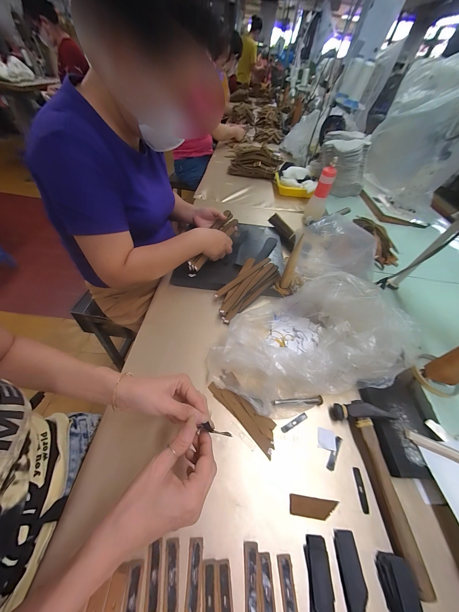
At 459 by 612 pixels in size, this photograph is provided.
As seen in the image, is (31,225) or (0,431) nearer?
(0,431)

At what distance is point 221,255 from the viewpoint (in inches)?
21.98

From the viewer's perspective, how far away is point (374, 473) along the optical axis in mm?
330

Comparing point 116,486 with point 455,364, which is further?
point 455,364

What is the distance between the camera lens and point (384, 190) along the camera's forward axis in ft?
2.98

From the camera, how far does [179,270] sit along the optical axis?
1.777ft

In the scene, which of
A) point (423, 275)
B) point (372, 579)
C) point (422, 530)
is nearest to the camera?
point (372, 579)

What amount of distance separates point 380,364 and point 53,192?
0.68 metres

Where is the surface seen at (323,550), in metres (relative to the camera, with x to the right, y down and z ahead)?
(0.119, 0.313, 0.276)

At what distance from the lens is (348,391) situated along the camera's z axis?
15.61 inches

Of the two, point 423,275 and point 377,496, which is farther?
point 423,275

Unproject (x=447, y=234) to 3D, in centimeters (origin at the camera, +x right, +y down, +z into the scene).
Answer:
(43.3, -14.3, 43.0)

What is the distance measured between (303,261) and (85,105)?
1.768ft

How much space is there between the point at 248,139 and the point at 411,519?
5.506ft

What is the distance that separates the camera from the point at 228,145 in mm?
1254

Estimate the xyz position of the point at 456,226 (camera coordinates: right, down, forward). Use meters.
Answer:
(0.437, -0.154, 0.417)

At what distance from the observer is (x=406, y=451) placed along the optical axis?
1.121 ft

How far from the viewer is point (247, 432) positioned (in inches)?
14.04

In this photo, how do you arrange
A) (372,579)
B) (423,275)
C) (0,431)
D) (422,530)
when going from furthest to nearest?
(423,275) > (422,530) > (372,579) > (0,431)

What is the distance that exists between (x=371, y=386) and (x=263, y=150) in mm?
987

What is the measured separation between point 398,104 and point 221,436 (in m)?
1.31

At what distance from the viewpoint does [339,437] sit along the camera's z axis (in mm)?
360

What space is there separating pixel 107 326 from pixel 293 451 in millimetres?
720
